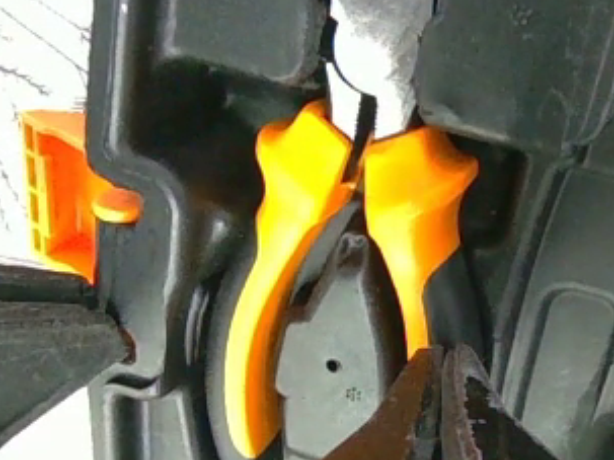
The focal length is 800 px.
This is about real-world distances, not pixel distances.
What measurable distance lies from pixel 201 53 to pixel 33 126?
0.060 meters

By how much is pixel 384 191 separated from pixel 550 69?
0.036 m

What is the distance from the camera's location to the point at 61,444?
9.26 inches

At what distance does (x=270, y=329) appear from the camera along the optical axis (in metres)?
0.164

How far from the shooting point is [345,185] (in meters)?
0.147

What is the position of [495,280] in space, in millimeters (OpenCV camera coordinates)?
(37, 10, 152)

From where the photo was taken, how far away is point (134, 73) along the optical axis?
0.145m

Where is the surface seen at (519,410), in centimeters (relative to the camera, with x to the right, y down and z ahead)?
(4.5, 3.9, 16.4)

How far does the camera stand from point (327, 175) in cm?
14.4

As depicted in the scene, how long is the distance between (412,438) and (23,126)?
129mm

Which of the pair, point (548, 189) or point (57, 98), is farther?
point (57, 98)

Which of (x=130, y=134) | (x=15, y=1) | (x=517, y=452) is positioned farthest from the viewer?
(x=15, y=1)

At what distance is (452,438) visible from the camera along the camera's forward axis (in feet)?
0.311

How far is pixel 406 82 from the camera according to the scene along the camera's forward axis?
0.135m

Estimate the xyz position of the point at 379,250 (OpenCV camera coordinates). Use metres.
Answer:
(0.014, 0.004, 0.154)

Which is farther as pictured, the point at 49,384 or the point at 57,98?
the point at 57,98

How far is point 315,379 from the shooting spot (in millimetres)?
167

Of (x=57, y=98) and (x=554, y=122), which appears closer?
(x=554, y=122)

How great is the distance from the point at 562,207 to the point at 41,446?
0.551ft

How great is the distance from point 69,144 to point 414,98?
8.5 cm

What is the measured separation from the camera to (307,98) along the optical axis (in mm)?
154

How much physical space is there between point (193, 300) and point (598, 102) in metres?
0.087

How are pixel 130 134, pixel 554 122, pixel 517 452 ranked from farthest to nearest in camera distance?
1. pixel 130 134
2. pixel 554 122
3. pixel 517 452
